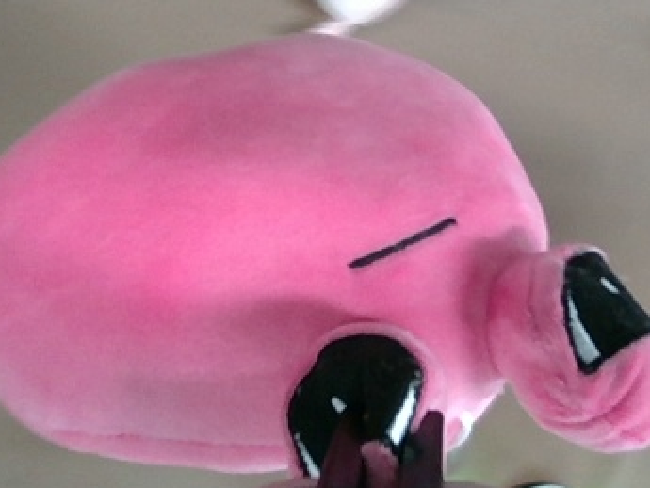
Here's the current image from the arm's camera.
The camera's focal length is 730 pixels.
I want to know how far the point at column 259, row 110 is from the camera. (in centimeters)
19.2 centimeters
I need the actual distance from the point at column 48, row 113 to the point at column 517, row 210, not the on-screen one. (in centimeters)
45.0 centimeters
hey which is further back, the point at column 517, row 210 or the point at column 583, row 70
the point at column 583, row 70
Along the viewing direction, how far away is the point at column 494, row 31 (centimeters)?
63.9 centimeters
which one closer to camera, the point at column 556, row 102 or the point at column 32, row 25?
the point at column 32, row 25
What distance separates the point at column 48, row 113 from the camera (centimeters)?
55.6 centimeters
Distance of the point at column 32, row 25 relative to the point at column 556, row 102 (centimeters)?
45.7 centimeters
